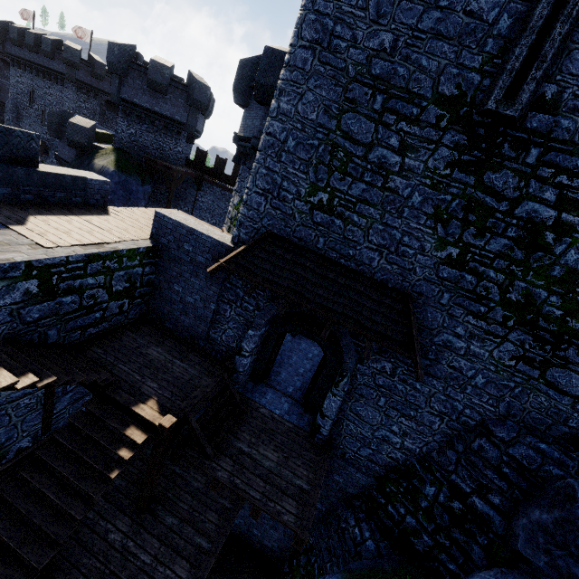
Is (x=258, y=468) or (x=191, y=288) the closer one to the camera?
(x=258, y=468)

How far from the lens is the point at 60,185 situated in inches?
368

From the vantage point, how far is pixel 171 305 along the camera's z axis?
10117mm

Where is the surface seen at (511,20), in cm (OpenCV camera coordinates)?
(446, -540, 581)

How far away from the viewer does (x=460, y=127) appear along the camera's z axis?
646cm

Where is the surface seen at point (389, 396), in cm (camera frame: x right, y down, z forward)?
(292, 313, 845)

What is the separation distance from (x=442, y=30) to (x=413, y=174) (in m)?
2.88

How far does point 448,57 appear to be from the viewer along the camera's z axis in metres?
6.26

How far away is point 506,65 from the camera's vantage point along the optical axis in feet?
19.4

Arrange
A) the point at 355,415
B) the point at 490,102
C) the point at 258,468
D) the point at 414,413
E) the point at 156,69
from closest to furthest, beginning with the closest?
the point at 490,102, the point at 258,468, the point at 414,413, the point at 355,415, the point at 156,69

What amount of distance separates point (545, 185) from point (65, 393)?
1359 cm

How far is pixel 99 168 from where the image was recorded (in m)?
21.0

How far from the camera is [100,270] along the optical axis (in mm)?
7922

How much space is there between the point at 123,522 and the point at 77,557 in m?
1.05

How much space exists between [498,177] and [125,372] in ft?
34.4

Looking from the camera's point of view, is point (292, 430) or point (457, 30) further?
point (292, 430)

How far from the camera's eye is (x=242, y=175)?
48.7 feet

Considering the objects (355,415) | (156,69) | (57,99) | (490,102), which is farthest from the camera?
(57,99)

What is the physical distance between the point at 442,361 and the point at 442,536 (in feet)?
15.3

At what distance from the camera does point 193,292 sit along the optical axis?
9695 mm

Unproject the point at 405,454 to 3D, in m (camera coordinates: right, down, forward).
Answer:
(3.49, 4.96, 8.70)

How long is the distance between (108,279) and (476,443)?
11097 mm

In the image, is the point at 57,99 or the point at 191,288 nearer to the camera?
the point at 191,288
